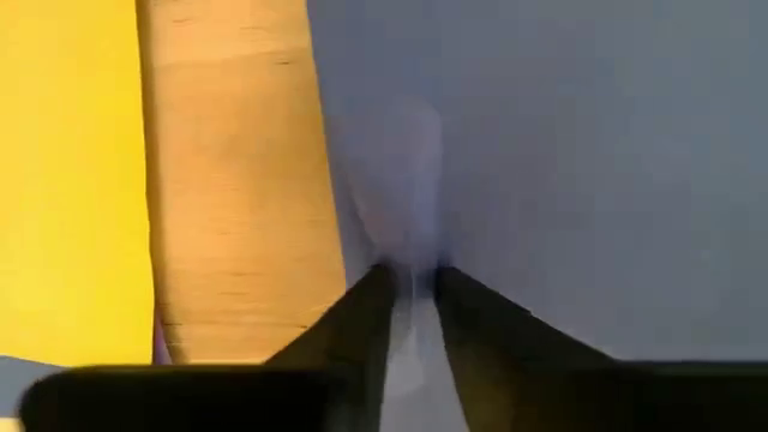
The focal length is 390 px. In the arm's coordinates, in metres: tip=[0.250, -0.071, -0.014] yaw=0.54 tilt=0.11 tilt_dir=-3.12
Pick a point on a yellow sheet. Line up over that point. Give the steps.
Yellow sheet: pixel (76, 271)
Going straight down, the gripper lands at: (419, 283)
Error right in the picture: about -0.096 m
Error up in the picture: about 0.003 m
Picture right, in the arm's axes = (cos(yaw), sin(yaw)) = (cos(0.54), sin(0.54)) = (0.858, 0.514)
Picture up, in the arm's axes = (-sin(yaw), cos(yaw)) = (-0.514, 0.858)
Move = error right * picture right + error up * picture up = -0.096 * (0.858, 0.514) + 0.003 * (-0.514, 0.858) = (-0.084, -0.047) m
Goal = tip + move = (0.250, -0.071) + (-0.084, -0.047) = (0.166, -0.118) m
Distance to move = sqrt((-0.084)^2 + (-0.047)^2) = 0.096 m
Lined up before the move (within 0.02 m)? 0.096 >= 0.02, so no
